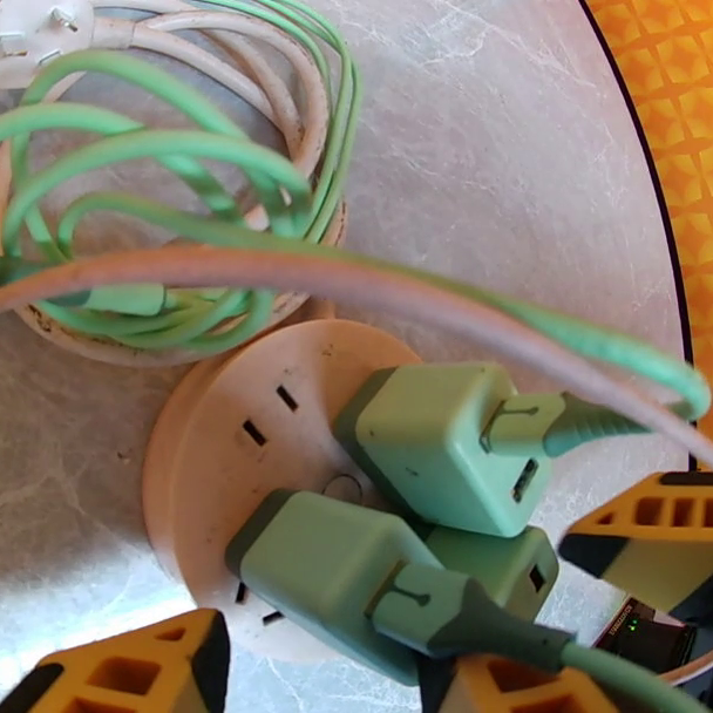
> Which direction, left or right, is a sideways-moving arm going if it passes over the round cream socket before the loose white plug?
Left.
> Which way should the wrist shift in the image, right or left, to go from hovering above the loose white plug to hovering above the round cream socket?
Right.
